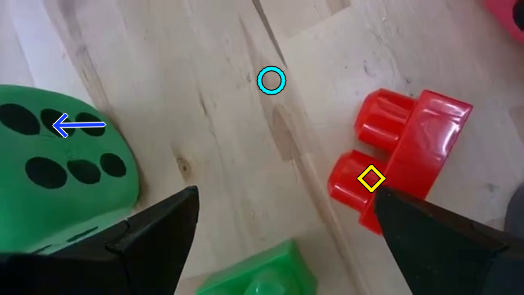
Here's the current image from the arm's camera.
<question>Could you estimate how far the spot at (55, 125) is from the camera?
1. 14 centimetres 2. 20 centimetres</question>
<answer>1. 14 centimetres</answer>
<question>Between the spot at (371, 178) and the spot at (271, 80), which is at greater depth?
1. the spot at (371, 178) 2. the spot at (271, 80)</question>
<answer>2. the spot at (271, 80)</answer>
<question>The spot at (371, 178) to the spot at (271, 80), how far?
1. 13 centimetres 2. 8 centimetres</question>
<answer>2. 8 centimetres</answer>
